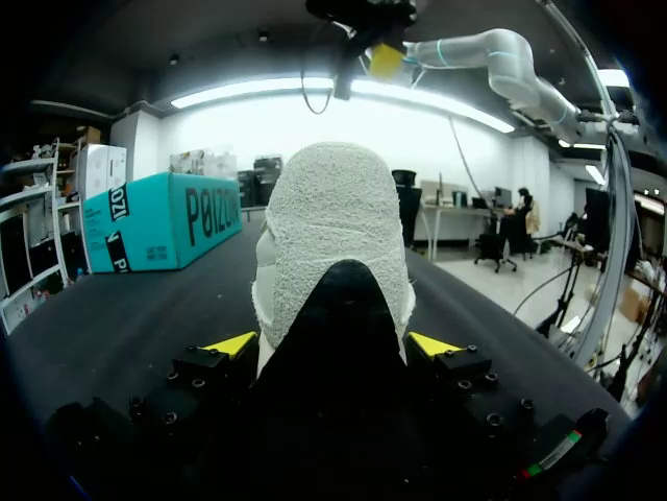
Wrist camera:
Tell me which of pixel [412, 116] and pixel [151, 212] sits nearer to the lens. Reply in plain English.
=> Pixel [151, 212] is closer.
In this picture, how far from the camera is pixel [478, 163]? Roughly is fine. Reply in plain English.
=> Somewhere near 3.2 metres.
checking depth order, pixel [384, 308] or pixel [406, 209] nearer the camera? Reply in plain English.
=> Pixel [384, 308] is in front.
